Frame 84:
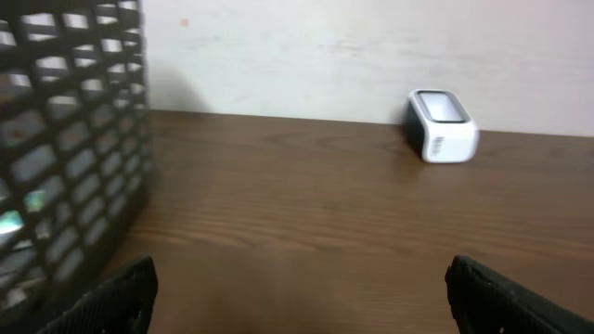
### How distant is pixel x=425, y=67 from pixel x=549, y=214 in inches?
12.3

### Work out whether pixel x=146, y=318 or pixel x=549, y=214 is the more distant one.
pixel x=549, y=214

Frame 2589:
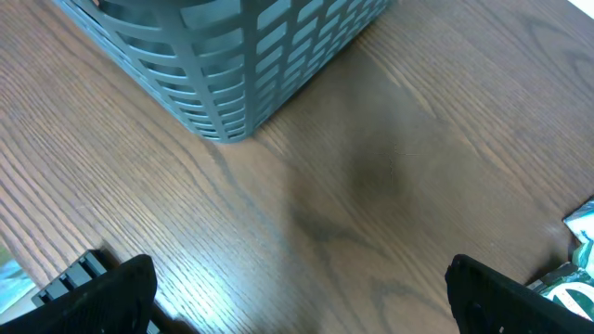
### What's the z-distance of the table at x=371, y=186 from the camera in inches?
14.0

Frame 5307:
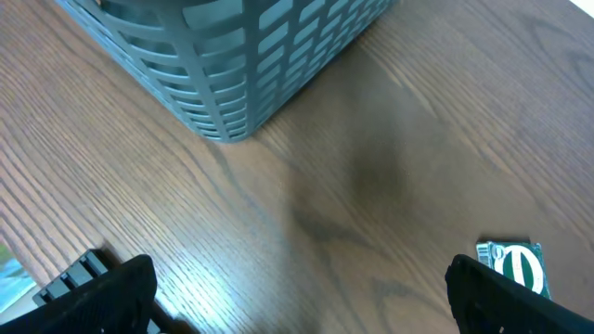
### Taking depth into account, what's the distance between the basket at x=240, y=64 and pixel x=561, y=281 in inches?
16.9

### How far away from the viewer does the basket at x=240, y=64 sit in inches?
6.9

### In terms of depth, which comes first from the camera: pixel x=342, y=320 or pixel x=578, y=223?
pixel x=342, y=320

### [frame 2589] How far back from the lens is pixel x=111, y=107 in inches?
13.6

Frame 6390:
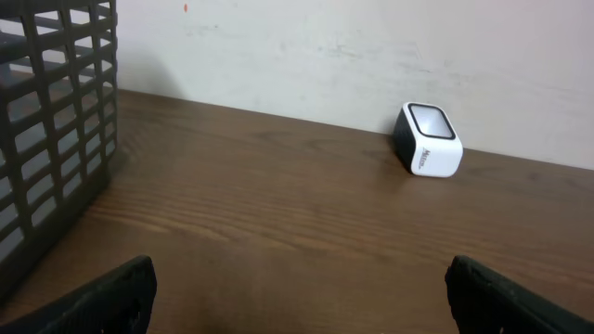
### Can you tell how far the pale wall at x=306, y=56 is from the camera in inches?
21.3

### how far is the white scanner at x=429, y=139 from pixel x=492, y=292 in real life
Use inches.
17.4

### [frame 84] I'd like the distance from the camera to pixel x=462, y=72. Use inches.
22.1

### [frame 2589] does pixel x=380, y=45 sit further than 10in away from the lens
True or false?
true

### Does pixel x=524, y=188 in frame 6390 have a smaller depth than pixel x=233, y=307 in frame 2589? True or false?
false

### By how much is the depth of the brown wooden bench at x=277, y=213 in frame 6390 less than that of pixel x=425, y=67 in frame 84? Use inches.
7.6

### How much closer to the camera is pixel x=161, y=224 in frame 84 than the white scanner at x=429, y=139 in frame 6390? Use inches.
5.5

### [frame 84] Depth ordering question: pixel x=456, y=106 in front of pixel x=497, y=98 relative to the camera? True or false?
true

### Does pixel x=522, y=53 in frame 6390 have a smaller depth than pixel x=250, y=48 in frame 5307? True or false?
false

